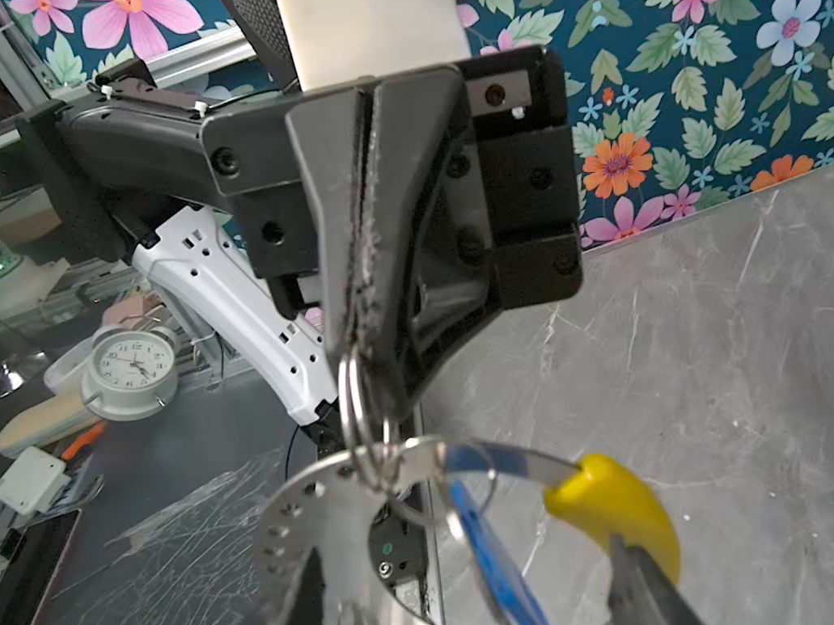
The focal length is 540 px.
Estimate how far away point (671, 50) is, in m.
0.72
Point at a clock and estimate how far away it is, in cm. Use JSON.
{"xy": [129, 369], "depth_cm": 73.7}
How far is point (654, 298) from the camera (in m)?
0.67
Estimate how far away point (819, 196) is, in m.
0.73
